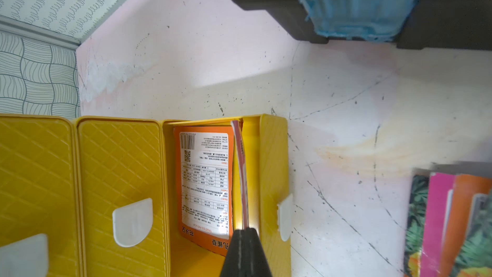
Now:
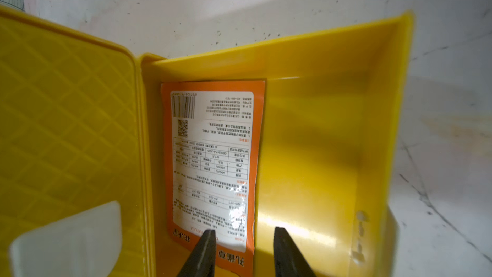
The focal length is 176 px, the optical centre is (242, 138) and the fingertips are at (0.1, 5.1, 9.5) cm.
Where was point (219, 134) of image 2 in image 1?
[209, 159]
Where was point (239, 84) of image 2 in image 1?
[220, 128]
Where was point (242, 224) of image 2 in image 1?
[226, 219]
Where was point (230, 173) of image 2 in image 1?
[217, 185]
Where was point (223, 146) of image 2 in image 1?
[212, 167]
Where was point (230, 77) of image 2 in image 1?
[214, 124]
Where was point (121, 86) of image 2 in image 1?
[153, 139]
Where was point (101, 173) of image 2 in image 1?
[143, 184]
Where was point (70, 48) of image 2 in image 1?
[133, 126]
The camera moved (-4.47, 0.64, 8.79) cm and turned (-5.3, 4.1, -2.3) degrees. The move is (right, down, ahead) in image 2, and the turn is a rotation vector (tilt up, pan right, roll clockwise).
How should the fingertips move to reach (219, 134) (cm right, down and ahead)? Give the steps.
Match in image 1: (209, 159)
Lens distortion: small
Without the rotation = (209, 159) rotated by (5.3, -4.1, 2.3) degrees = (196, 141)
Shift in x = 196 - 219 = -23 px
Pixels from centre = 196 - 242 = -46 px
Depth = (focal length × move right - pixels from centre × move ahead) / shift = (176 × (-4.47) - (-46) × 8.79) / (-23) = (-786.72 - (-404.34)) / (-23) = -382.38 / (-23) = 16.6 cm
Right of the camera = (x - centre x) × depth / focal length = (219 - 242) × 16.6 / 176 = -2.2 cm
Down from the camera = (y - centre y) × depth / focal length = (134 - 138) × 16.6 / 176 = -0.4 cm
Offset = (right, down, depth) - fingertips = (-2.2, -0.4, 16.6) - (0.1, 5.1, 9.5) = (-2.3, -5.5, 7.1) cm
Between the fingers? no
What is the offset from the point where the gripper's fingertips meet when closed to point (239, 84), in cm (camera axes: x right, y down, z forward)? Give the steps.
Match in image 1: (220, 128)
Lens distortion: small
Without the rotation = (220, 128) rotated by (5.3, -4.1, 2.3) degrees = (208, 110)
Shift in x = 208 - 239 = -31 px
Pixels from centre = 208 - 242 = -34 px
Depth = (focal length × move right - pixels from centre × move ahead) / shift = (176 × (-4.47) - (-34) × 8.79) / (-31) = (-786.72 - (-298.86)) / (-31) = -487.86 / (-31) = 15.7 cm
Right of the camera ≈ -0.3 cm
Down from the camera ≈ -4.5 cm
Offset = (right, down, depth) - fingertips = (-0.3, -4.5, 15.7) - (0.1, 5.1, 9.5) = (-0.4, -9.6, 6.2) cm
Between the fingers? no
